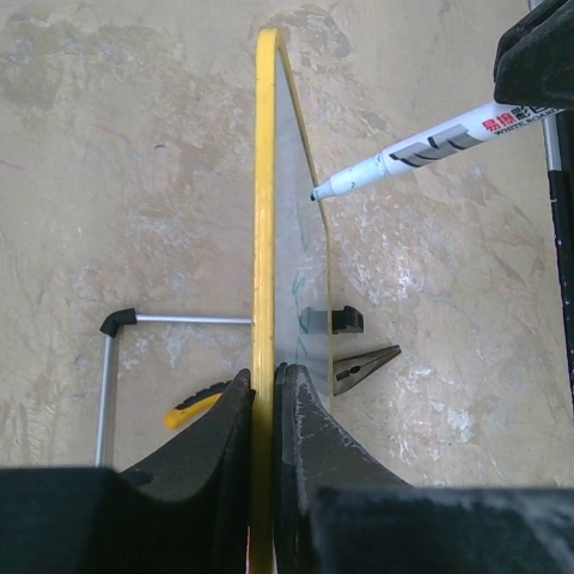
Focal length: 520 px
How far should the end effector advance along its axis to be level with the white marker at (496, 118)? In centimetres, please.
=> ~5.2 cm.
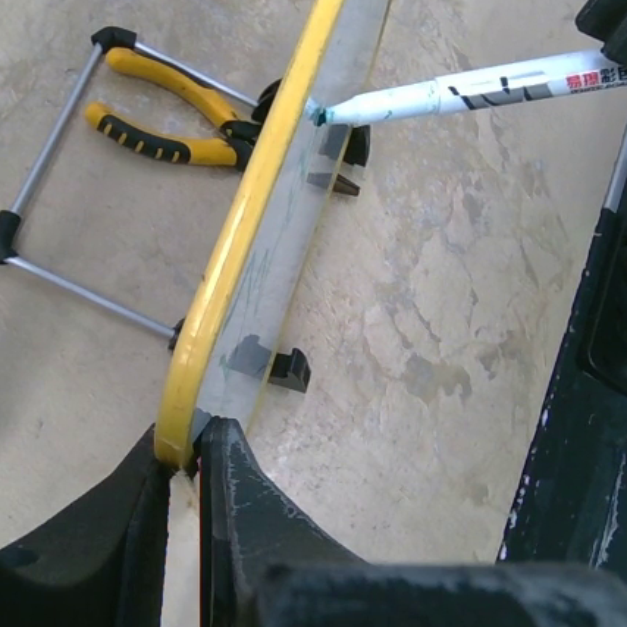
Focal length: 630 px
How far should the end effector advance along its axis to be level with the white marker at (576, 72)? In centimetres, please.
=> ~7.1 cm.
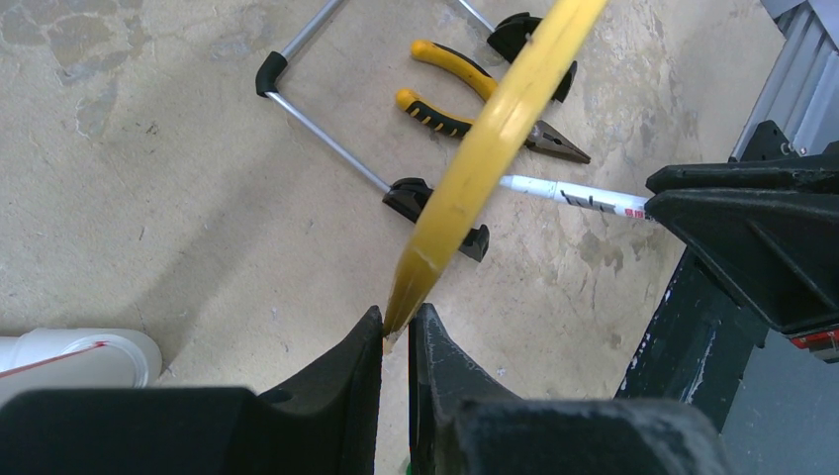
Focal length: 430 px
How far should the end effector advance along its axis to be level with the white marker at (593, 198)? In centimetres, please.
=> ~6.2 cm.
